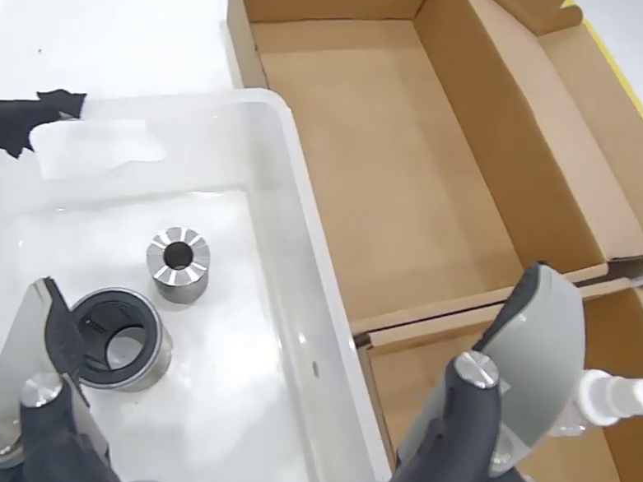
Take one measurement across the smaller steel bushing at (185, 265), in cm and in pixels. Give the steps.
Real size ≈ 3.6 cm
Opposite edges: (147, 265), (208, 265)
Size in pixels = 208 - 147 = 61 px
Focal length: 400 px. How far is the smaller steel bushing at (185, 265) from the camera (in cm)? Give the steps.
Depth = focal length × real size / size in pixels = 400 × 3.6 / 61 = 23.6 cm
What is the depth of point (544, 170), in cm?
30.4
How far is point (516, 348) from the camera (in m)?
0.086
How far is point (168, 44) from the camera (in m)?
0.360
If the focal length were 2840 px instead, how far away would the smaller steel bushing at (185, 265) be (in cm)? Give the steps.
Depth = focal length × real size / size in pixels = 2840 × 3.6 / 61 = 167.6 cm
